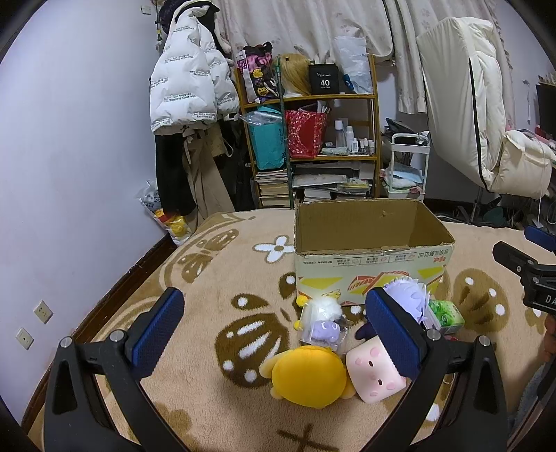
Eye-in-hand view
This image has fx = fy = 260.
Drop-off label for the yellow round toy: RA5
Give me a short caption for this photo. Toys and a box on a patterned floor
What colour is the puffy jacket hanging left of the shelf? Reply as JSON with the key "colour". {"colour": "white"}
Which of the spot @ (409, 299) and the spot at (416, 59) is at the greater distance from the camera? The spot at (416, 59)
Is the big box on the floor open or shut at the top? The big box is open at the top.
depth of the spot at (326, 390) 22 centimetres
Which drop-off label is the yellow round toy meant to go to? The yellow round toy goes to RA5.
Order the spot at (156, 99) and the spot at (240, 35) by distance to the camera: which is closest? The spot at (156, 99)
what is the distance from camera to the spot @ (325, 327) minus the distance to the spot @ (373, 373) 6 centimetres
